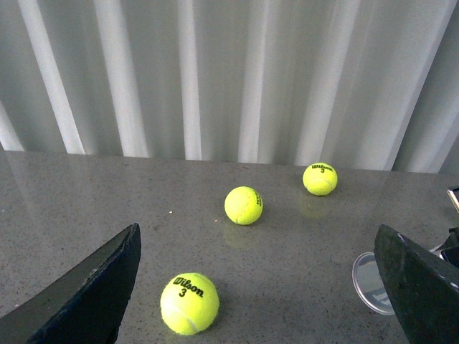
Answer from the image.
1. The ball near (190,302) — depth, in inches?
12.1
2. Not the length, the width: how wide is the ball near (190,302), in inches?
2.6
